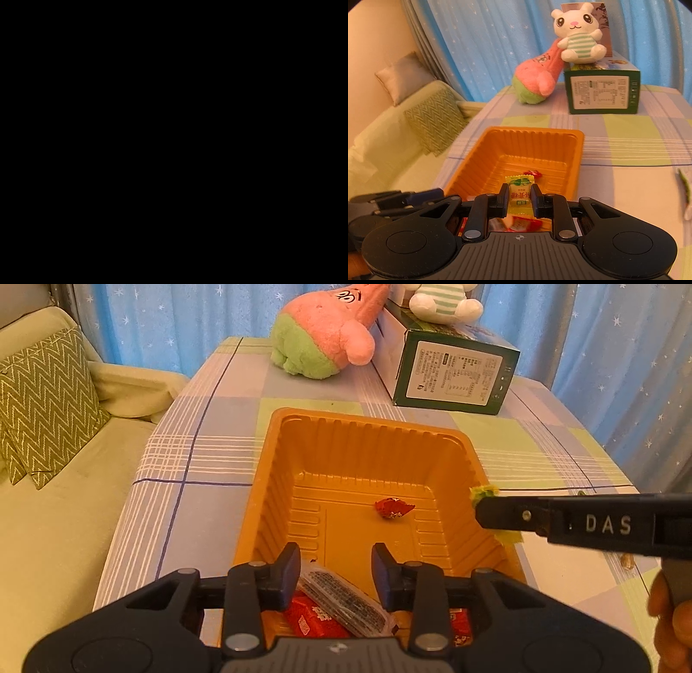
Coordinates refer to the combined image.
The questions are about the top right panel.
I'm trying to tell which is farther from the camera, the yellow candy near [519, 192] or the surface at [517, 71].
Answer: The surface at [517, 71]
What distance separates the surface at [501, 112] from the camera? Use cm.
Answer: 53.7 centimeters
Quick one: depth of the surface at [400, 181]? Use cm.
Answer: 98.1 centimeters
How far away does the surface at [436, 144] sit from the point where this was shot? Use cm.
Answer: 105.4 centimeters
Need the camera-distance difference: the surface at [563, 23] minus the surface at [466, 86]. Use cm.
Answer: -95.3 centimeters
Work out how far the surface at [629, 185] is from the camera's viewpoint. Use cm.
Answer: 24.1 centimeters
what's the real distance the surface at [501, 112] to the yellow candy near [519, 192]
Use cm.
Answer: 43.3 centimeters
